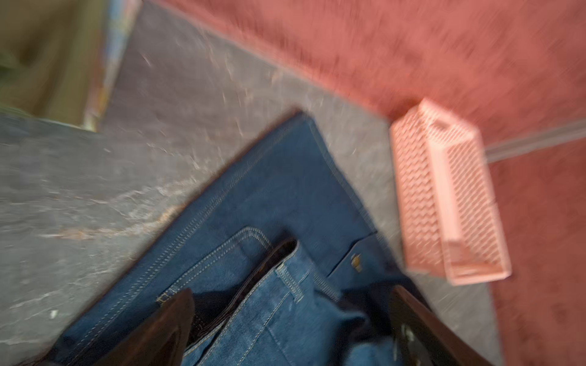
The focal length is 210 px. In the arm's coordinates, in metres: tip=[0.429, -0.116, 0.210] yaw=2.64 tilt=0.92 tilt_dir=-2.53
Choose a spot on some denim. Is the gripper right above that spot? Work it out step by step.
Denim: at (302, 310)
Going straight down, the gripper lands at: (210, 274)
Gap right in the image ≈ 0.127 m
Gap up in the image ≈ -0.048 m
Image right, in the arm's axes = (cos(yaw), sin(yaw)) = (cos(2.64), sin(2.64)) = (-0.877, 0.481)
Image up, in the arm's axes = (-sin(yaw), cos(yaw)) = (-0.481, -0.877)
Move = gap right · image right + gap up · image up = 0.127 · (-0.877, 0.481) + (-0.048) · (-0.481, -0.877) = (-0.088, 0.103) m
New position = tip + move = (0.429, -0.116) + (-0.088, 0.103) = (0.341, -0.013) m
Length of the move = √((-0.088)² + 0.103²) = 0.135 m
Lined up (within 0.02 m)? 0.135 ≥ 0.02, so no
